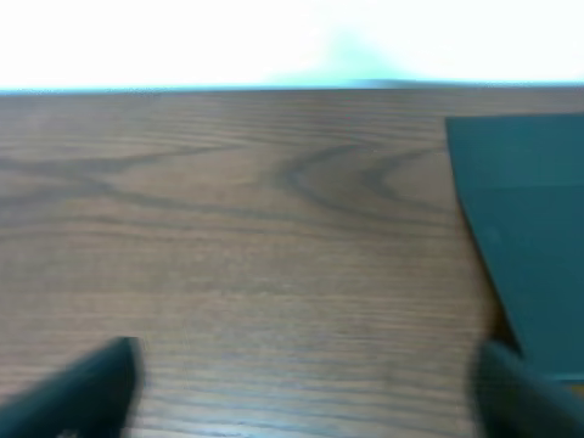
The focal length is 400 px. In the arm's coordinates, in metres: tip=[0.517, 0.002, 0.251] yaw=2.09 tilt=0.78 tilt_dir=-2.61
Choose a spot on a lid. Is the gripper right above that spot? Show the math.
Lid: at (576, 212)
Spot straight below the gripper: (303, 354)
Error right in the image ≈ 0.245 m
Error up in the image ≈ 0.124 m
Image right, in the arm's axes = (cos(yaw), sin(yaw)) = (cos(2.09), sin(2.09)) = (-0.496, 0.868)
Image up, in the arm's axes = (-sin(yaw), cos(yaw)) = (-0.868, -0.496)
Move = error right × image right + error up × image up = 0.245 × (-0.496, 0.868) + 0.124 × (-0.868, -0.496) = (-0.229, 0.151) m
New position = tip + move = (0.517, 0.002) + (-0.229, 0.151) = (0.288, 0.153) m
Length of the move = √((-0.229)² + 0.151²) = 0.274 m
Lined up (within 0.02 m)? 0.274 ≥ 0.02, so no
